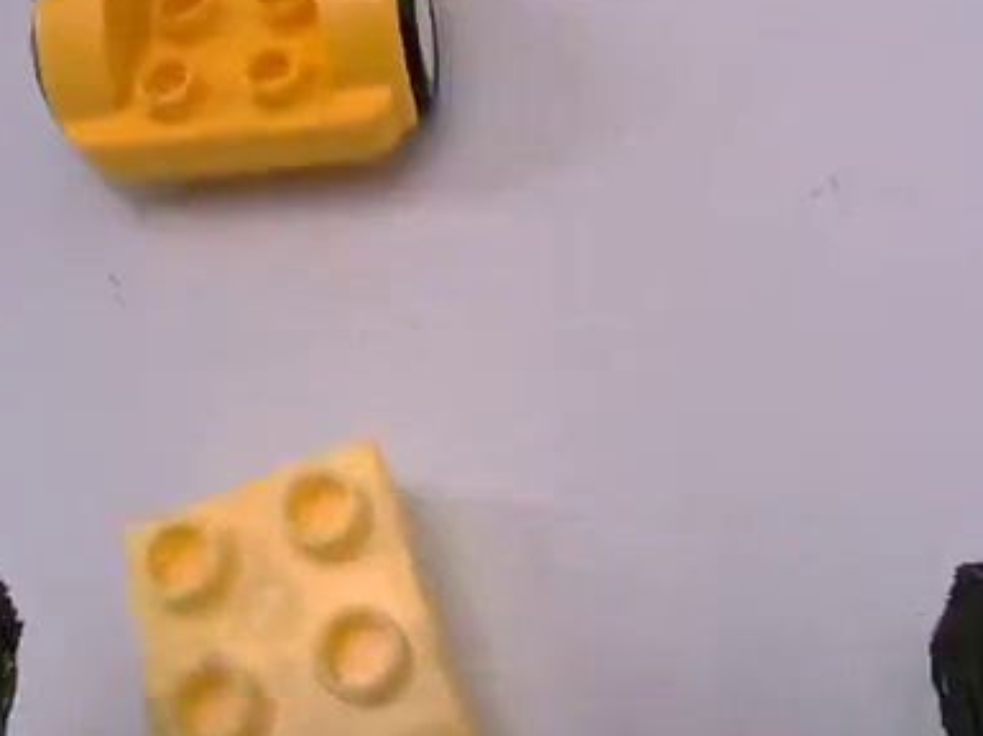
Do the fingers need to come up or go down in the wrist cam's view to aim at the yellow block at pixel 325,724?
Down
Need the left-right offset of the yellow block at pixel 325,724 wrt the fingertips.
Left 0.6 inches
Range to the yellow block at pixel 325,724?
~4.0 inches
